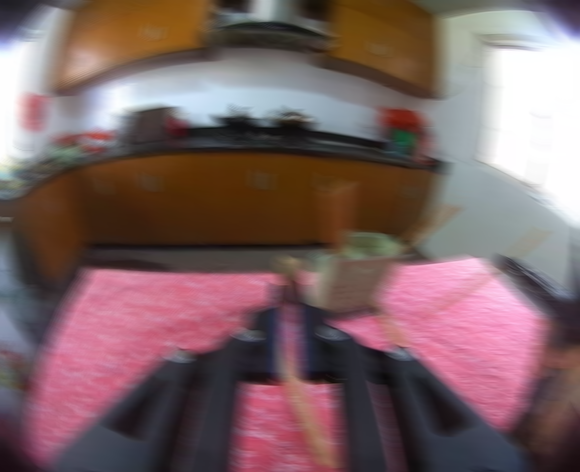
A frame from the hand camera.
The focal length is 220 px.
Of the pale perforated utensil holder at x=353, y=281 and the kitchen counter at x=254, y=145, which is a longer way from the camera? The kitchen counter.
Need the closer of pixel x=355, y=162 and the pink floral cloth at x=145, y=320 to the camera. The pink floral cloth at x=145, y=320.
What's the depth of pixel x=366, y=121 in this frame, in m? 1.85 m.
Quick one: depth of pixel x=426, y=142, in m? 1.55 m.
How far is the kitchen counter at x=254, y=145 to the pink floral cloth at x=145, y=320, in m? 1.21 m.
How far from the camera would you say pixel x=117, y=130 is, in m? 1.36 m.
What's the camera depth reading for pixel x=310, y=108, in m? 1.73 m.
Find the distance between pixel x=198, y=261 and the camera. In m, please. 1.49 m.
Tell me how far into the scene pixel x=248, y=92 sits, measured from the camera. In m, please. 1.57 m.
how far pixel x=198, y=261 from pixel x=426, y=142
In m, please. 2.10 m.
